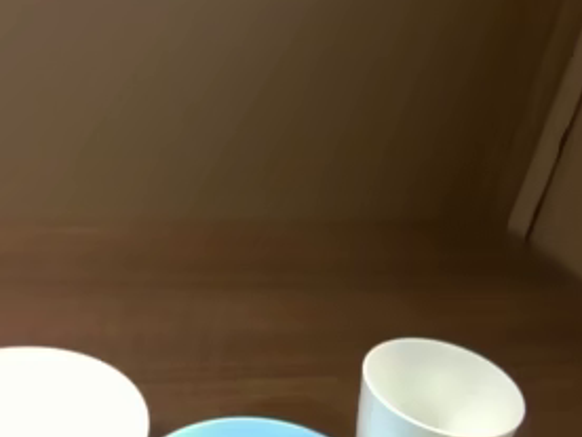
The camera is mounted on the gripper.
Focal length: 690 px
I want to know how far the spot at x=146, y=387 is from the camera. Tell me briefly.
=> The spot at x=146, y=387 is at a depth of 41.8cm.
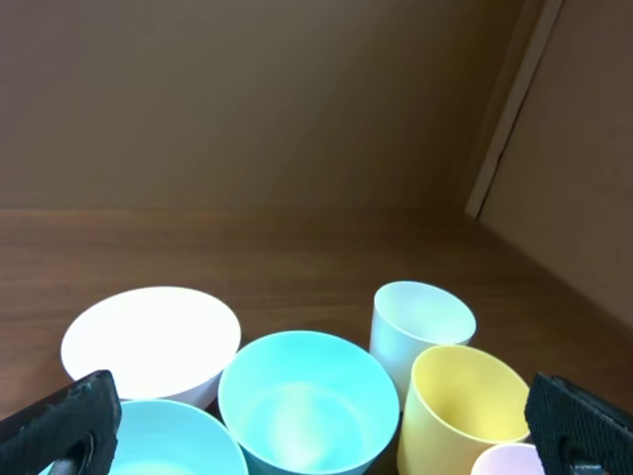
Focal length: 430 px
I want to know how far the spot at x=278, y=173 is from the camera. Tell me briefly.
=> The spot at x=278, y=173 is at a depth of 64.4cm.
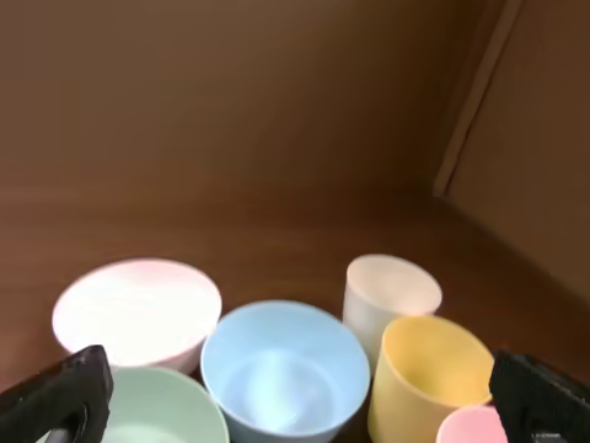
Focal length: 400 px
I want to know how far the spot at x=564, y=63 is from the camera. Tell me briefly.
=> The spot at x=564, y=63 is at a depth of 53.3cm.
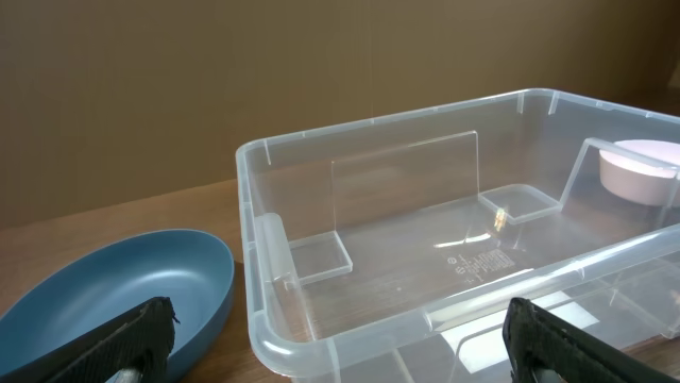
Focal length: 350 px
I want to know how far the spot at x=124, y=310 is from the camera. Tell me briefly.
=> The spot at x=124, y=310 is at a depth of 35.4cm.
